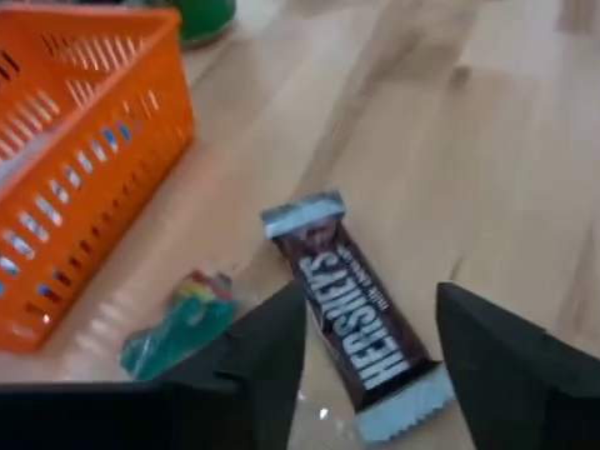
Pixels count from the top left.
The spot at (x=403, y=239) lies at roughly 15.4 centimeters from the camera.
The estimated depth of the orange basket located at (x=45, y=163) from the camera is 13.8 centimeters.
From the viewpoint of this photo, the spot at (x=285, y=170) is 18.9 centimeters away.
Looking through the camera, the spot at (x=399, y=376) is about 11.8 centimeters away.
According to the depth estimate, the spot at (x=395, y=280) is 14.5 centimeters from the camera.
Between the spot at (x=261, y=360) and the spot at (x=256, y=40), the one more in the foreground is the spot at (x=261, y=360).
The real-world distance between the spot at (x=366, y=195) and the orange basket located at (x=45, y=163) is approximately 11.5 centimeters.
